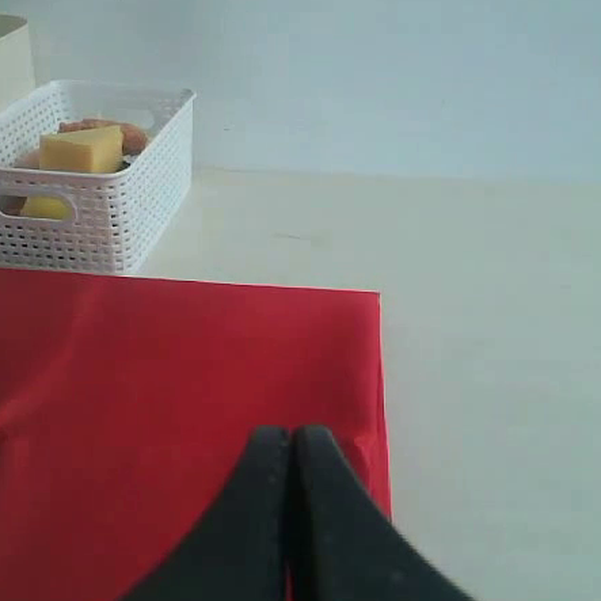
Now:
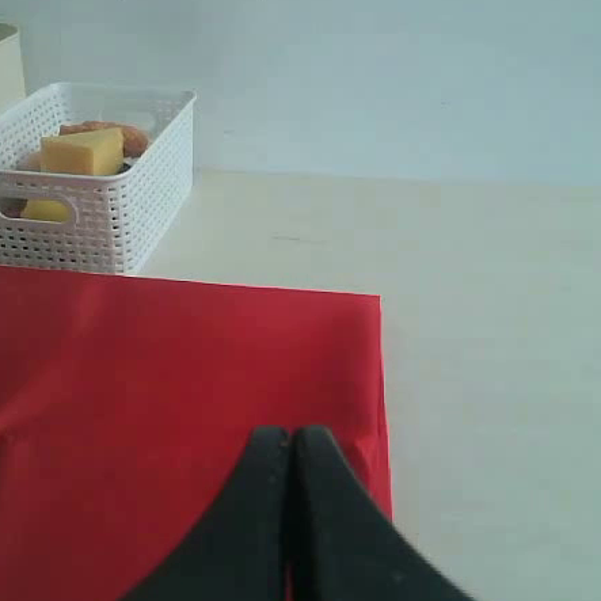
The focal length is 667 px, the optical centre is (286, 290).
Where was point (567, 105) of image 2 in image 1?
[568, 102]
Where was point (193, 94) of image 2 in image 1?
[192, 92]
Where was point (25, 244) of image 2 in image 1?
[24, 242]
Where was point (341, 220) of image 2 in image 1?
[341, 218]
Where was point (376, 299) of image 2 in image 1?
[375, 295]
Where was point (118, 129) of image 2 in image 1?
[118, 127]
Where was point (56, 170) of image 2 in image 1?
[55, 168]
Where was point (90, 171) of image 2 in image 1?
[89, 169]
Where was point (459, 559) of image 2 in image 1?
[458, 558]
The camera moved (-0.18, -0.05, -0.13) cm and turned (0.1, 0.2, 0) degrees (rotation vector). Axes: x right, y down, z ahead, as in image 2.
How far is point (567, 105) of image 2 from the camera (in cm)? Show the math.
In image 1: (568, 102)
Lens distortion: small
With the camera's turn undone = (568, 102) rotated by (-0.1, -0.2, 0) degrees = (565, 104)
Disparity in x = 565 - 567 = -2 px, too small to triangulate
Depth by eye ≈ 61.7 cm
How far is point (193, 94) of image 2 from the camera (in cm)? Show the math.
In image 1: (192, 92)
Lens distortion: small
With the camera's turn undone = (192, 92) rotated by (-0.1, -0.2, 0) degrees = (190, 93)
Disparity in x = 190 - 193 = -3 px, too small to triangulate
Depth by eye ≈ 62.1 cm
